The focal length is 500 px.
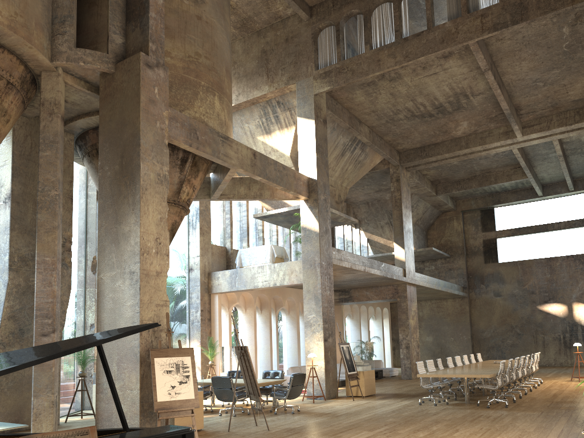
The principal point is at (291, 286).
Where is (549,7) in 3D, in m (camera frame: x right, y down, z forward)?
(5.83, -6.33, 11.35)

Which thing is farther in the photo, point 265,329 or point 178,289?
point 178,289

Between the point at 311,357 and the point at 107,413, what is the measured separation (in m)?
6.89

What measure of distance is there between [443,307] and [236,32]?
18715 millimetres

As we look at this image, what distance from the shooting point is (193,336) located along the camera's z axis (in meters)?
16.6

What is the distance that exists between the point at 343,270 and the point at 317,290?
224 centimetres

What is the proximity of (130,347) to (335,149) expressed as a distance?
1267 centimetres

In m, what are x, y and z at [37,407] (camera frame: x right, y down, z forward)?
(-4.04, 1.92, 7.97)

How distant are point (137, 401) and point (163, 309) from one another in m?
1.53

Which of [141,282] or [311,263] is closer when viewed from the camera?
[141,282]

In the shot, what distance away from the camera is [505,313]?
88.6 ft

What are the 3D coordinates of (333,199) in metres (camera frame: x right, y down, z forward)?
(1.61, -3.36, 19.24)

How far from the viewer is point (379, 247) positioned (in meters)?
28.2

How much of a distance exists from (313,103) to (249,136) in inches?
127

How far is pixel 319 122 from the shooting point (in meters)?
14.8

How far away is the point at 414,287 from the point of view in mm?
21078

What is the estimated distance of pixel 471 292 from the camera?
28082 mm

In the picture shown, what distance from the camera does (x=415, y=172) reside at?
2290cm

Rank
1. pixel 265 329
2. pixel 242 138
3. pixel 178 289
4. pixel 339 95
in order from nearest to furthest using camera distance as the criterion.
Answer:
pixel 339 95 < pixel 242 138 < pixel 265 329 < pixel 178 289

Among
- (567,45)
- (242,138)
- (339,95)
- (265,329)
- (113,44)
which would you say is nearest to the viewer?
(113,44)

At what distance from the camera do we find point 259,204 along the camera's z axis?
19.8 metres

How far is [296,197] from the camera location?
14390mm
